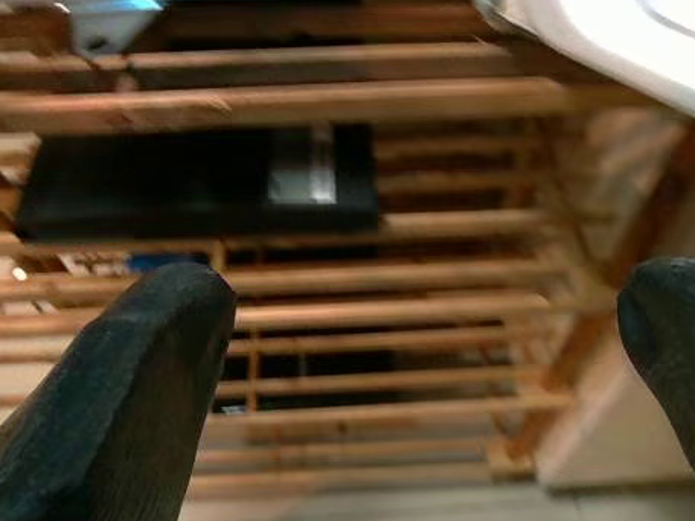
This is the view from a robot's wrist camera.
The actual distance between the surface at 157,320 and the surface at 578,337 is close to 49.1 cm.
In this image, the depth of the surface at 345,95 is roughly 28.6 cm.
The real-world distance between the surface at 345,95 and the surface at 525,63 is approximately 8.8 cm.
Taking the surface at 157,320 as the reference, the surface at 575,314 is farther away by 40.9 cm.
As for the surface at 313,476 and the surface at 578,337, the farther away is the surface at 313,476.
